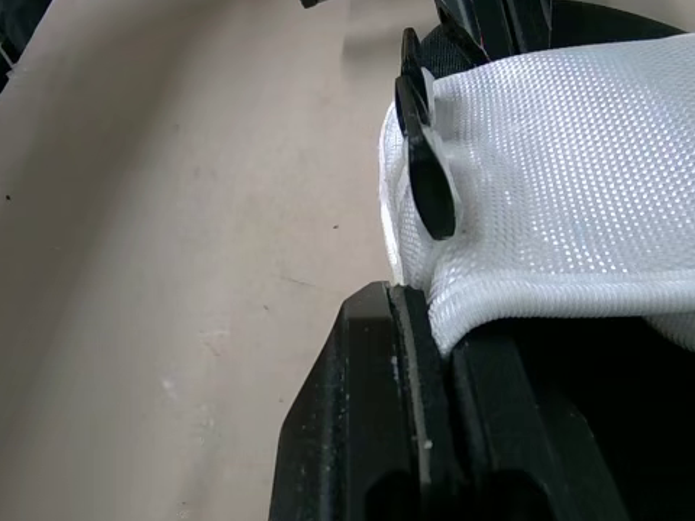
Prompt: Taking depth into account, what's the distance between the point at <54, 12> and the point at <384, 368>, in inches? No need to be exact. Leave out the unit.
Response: 12

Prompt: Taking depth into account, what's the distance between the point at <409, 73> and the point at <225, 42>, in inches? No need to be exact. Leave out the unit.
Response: 7

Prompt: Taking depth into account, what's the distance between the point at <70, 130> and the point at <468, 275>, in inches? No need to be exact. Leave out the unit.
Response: 8

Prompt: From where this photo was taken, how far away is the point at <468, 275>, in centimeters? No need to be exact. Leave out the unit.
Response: 7

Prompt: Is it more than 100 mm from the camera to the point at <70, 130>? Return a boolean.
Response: True

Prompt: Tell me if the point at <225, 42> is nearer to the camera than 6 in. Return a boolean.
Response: False

